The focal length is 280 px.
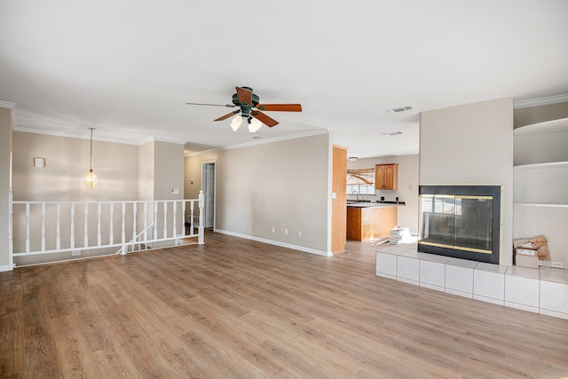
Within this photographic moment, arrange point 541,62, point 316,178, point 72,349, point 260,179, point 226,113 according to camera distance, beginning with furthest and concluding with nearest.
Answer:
point 260,179
point 316,178
point 226,113
point 541,62
point 72,349

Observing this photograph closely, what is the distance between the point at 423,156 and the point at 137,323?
162 inches

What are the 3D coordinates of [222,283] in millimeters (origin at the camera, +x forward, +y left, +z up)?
(3721, 829, -1264)

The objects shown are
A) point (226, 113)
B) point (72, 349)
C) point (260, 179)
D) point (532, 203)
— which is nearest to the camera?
point (72, 349)

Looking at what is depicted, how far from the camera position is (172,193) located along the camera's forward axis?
22.8ft

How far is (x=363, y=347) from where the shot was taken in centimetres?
226

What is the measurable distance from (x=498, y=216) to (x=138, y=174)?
7580 mm

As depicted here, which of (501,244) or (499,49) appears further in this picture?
(501,244)

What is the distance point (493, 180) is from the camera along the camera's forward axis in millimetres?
3553

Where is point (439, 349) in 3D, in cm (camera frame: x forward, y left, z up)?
(226, -127, -130)

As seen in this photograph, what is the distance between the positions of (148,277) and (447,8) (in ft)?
14.4

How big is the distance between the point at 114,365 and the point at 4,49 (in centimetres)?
282

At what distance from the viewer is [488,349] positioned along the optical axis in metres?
2.27

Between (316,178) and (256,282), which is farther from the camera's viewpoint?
(316,178)

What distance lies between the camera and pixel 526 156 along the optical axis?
141 inches

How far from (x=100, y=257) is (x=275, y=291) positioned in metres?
3.41

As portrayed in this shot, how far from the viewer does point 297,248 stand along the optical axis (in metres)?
5.91

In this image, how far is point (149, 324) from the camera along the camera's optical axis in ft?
8.43

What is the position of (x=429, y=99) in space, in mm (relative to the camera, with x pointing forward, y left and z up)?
(3590, -1881, 1162)

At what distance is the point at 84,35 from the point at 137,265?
3404mm

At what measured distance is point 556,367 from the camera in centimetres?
206

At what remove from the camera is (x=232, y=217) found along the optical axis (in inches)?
297
